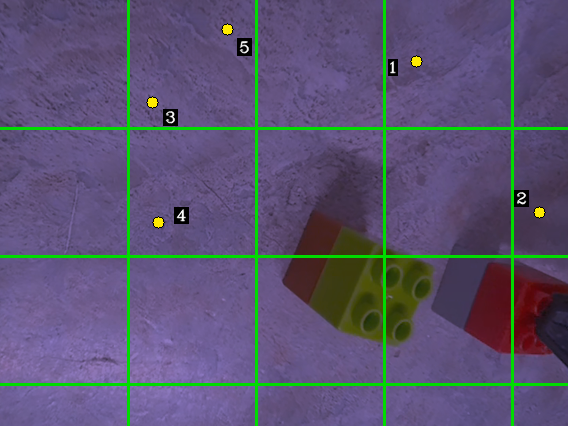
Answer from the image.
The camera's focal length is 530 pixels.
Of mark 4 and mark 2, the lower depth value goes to mark 4.
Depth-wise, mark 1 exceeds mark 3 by 1.9 inches.
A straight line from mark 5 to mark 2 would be 7.3 inches long.
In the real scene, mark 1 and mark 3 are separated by 4.2 inches, point to point.
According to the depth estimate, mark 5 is 6.8 inches from the camera.
